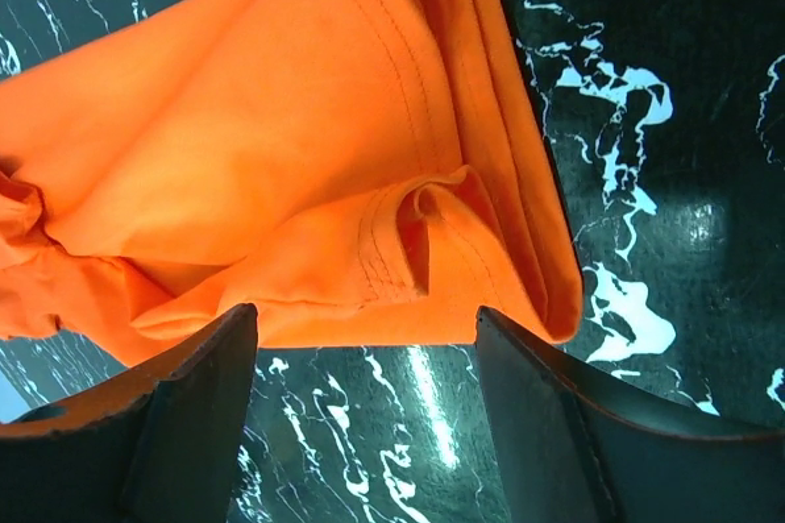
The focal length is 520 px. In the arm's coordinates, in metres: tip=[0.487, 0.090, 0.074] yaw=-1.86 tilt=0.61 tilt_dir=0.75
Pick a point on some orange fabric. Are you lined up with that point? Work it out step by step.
Orange fabric: pixel (308, 142)
Spot straight below the gripper: (393, 285)
Error right in the image ≈ -0.053 m
Error up in the image ≈ 0.026 m
Image right, in the arm's axes = (cos(yaw), sin(yaw)) = (cos(-1.86), sin(-1.86)) = (-0.285, -0.958)
Image up, in the arm's axes = (-sin(yaw), cos(yaw)) = (0.958, -0.285)
Move = error right × image right + error up × image up = -0.053 × (-0.285, -0.958) + 0.026 × (0.958, -0.285) = (0.040, 0.043) m
Target = tip + move = (0.487, 0.090) + (0.040, 0.043) = (0.527, 0.133) m
Distance to move = √(0.040² + 0.043²) = 0.059 m
Lined up (within 0.02 m)? 0.059 ≥ 0.02, so no
